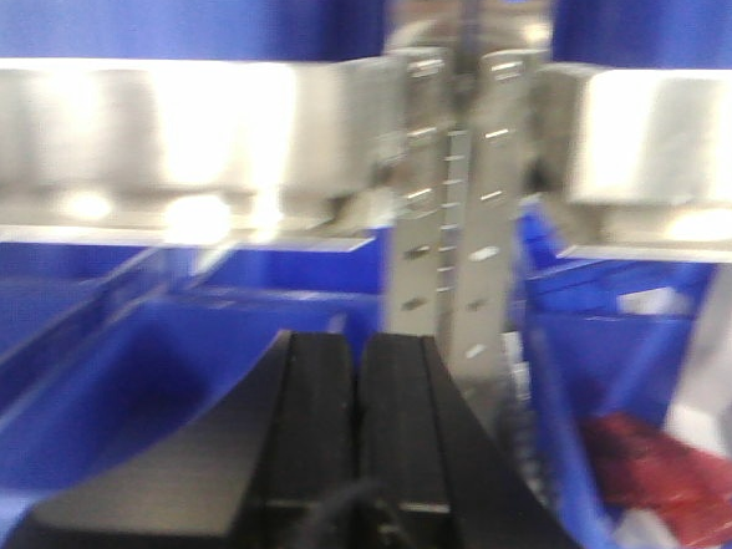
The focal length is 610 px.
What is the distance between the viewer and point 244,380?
97mm

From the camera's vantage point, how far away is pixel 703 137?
31.0cm

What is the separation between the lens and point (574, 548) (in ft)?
0.22

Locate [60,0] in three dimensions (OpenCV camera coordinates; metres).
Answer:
(-0.181, -0.163, 0.354)

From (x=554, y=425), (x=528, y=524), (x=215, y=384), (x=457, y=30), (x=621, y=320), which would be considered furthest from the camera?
(x=215, y=384)

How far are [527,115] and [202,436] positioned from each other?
430 mm

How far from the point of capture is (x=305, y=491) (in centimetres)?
7.6

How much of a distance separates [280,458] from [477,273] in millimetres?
459

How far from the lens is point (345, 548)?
0.247 feet

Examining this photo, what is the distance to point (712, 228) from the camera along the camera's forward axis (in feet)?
1.12

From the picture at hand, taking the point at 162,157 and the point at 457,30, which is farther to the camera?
the point at 457,30

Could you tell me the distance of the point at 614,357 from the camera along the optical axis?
3.093 ft

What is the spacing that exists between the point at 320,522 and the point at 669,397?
38.09 inches

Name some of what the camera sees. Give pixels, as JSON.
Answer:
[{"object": "shelf post", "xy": [451, 220]}]

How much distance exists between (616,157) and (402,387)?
0.26 meters

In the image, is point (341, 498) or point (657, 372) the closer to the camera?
point (341, 498)

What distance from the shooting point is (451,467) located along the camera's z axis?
8.0cm

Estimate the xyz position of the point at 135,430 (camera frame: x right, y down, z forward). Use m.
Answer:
(-0.354, 0.238, 0.946)
